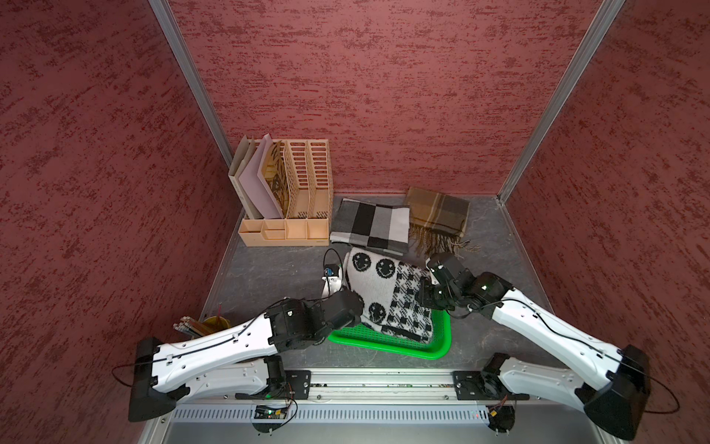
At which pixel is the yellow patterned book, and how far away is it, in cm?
(274, 174), 100.9 cm
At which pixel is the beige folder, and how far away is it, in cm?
(251, 212), 99.3 cm
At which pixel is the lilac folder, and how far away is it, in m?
(260, 197), 0.990 m
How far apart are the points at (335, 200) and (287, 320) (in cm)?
76.6
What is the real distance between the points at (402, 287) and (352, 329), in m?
0.21
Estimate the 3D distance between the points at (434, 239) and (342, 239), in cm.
36.7
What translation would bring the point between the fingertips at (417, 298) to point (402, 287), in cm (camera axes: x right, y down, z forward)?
-4.2, -2.8, 1.2
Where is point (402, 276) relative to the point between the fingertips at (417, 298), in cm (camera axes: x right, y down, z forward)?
-3.9, -5.8, 2.9
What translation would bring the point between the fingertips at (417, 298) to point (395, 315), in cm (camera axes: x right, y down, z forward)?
-6.5, 4.2, -1.8
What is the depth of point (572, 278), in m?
0.86
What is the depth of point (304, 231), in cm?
102.9
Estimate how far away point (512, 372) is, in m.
0.61
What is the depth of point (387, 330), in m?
0.77
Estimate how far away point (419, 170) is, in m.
1.16
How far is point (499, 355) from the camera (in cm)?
68.8
